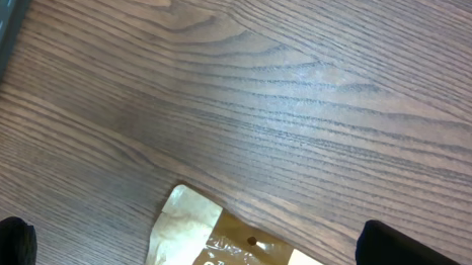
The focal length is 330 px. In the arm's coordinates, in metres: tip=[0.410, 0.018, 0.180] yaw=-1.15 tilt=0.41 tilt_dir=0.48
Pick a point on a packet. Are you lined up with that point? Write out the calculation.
Packet: at (217, 261)
Spot straight below the gripper: (193, 151)
Gap right in the image ≈ 0.020 m
Gap up in the image ≈ -0.086 m
Image right, in the arm's axes = (cos(yaw), sin(yaw)) = (cos(-1.15), sin(-1.15)) = (0.408, -0.913)
Image up, in the arm's axes = (-sin(yaw), cos(yaw)) = (0.913, 0.408)
Move = gap right × image right + gap up × image up = 0.020 × (0.408, -0.913) + (-0.086) × (0.913, 0.408) = (-0.070, -0.053) m
Goal = tip + move = (0.410, 0.018) + (-0.070, -0.053) = (0.340, -0.035) m
Distance to move = √((-0.070)² + (-0.053)²) = 0.088 m
Lined up (within 0.02 m)? 0.088 ≥ 0.02, so no
